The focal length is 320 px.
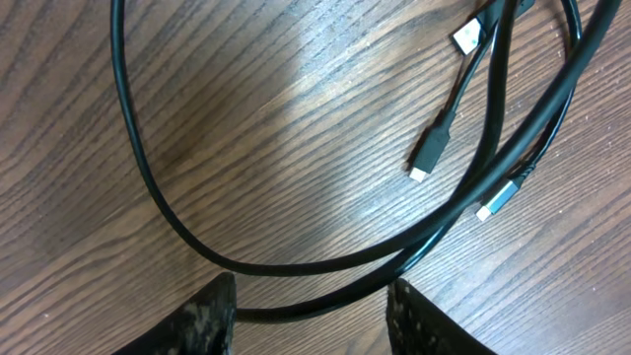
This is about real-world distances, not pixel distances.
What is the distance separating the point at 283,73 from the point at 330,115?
1.23 inches

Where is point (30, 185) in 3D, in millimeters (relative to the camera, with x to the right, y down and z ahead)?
(-141, 4, 157)

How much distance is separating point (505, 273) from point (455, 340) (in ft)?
0.638

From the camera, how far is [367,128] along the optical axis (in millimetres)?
168

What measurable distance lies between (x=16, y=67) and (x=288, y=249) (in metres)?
0.154

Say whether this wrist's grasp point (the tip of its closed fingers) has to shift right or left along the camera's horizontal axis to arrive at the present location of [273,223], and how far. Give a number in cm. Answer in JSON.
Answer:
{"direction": "left", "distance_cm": 2.3}

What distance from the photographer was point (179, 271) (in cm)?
18.5

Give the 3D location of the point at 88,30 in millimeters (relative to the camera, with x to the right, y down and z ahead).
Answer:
(-98, -64, 136)

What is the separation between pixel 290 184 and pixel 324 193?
0.020 m

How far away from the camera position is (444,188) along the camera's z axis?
188 millimetres

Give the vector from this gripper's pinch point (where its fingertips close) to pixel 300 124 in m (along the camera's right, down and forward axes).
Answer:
(-0.007, -0.061, 0.068)

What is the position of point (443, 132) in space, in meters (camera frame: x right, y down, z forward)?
(0.067, -0.024, 0.169)

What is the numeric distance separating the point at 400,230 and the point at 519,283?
105 millimetres

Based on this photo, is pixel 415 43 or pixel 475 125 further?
pixel 475 125

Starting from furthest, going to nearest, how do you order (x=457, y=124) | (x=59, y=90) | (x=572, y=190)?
(x=572, y=190), (x=457, y=124), (x=59, y=90)

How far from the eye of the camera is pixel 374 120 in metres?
0.167

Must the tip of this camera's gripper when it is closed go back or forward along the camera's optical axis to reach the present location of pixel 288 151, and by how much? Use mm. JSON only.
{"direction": "forward", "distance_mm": 72}

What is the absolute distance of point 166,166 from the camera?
0.162 meters

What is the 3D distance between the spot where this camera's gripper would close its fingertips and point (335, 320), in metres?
0.134

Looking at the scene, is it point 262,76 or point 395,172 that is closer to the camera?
point 262,76

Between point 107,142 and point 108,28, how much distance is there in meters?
0.052

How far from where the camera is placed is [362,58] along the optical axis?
155 millimetres

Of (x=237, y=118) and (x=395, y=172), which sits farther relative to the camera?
(x=395, y=172)

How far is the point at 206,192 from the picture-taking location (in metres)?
0.170

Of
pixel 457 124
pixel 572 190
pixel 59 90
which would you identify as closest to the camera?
pixel 59 90

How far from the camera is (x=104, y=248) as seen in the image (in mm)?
173

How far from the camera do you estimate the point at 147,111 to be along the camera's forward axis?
151 mm
